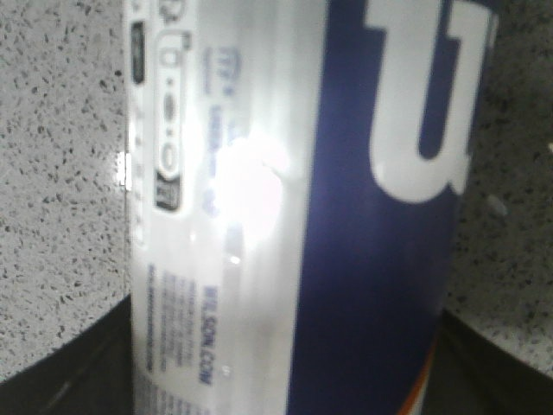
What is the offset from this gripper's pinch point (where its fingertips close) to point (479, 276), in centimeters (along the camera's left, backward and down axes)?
(-6.5, -2.6, -0.6)

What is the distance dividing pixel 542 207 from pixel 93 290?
0.161m

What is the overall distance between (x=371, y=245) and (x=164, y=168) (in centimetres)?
3.3

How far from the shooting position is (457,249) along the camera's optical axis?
0.465ft

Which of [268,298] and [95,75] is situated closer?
[268,298]

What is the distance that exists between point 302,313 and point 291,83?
3.3 cm

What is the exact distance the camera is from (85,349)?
0.238ft

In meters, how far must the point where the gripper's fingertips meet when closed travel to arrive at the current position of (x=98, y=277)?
0.085

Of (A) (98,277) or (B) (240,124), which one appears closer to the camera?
(B) (240,124)

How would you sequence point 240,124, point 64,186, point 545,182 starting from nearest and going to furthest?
1. point 240,124
2. point 545,182
3. point 64,186

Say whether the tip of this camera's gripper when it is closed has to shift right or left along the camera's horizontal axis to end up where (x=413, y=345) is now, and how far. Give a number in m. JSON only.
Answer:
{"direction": "right", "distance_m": 0.020}

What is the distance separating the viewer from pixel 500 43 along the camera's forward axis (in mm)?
125

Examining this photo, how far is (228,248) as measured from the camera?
62 mm

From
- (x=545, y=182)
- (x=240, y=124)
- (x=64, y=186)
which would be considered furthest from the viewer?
(x=64, y=186)

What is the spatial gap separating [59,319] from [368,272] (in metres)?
0.153

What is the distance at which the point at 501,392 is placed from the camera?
6.3 cm

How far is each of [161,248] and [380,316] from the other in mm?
36

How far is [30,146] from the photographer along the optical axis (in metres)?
0.156

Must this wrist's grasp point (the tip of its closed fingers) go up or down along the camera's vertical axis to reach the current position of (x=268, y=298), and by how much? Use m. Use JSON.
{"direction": "up", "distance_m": 0.017}

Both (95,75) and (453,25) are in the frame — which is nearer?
(453,25)

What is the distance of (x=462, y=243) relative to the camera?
0.462ft

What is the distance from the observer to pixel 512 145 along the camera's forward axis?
0.131m

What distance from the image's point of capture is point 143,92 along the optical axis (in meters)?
0.065

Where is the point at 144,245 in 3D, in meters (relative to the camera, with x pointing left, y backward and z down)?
(0.021, -0.070, 0.008)

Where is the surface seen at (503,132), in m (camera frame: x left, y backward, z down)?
(-0.070, -0.131, -0.020)

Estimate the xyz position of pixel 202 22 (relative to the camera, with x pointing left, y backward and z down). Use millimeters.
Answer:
(9, -57, -23)

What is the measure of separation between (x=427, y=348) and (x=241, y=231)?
4.0 cm
